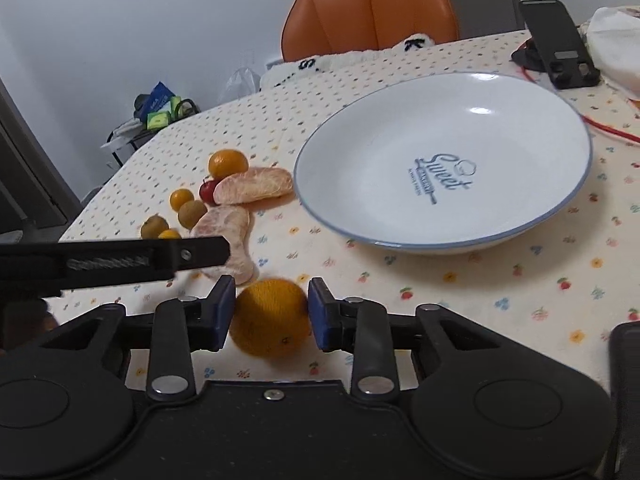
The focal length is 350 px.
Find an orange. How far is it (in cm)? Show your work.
Position in the image: (225, 162)
Endpoints: (208, 168), (245, 156)
Size in pixels = √((245 - 208)² + (168 - 156)²) = 39 px
Physical size ≈ 3.7 cm
Distance = focal length × physical size / size in pixels = 350 × 3.7 / 39 = 33.2 cm
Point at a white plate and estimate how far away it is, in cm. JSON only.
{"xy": [447, 164], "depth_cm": 23.2}
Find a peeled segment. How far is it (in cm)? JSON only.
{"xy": [228, 221], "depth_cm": 27.4}
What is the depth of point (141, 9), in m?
1.672
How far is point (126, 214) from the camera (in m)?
0.404
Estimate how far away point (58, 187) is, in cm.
246.9
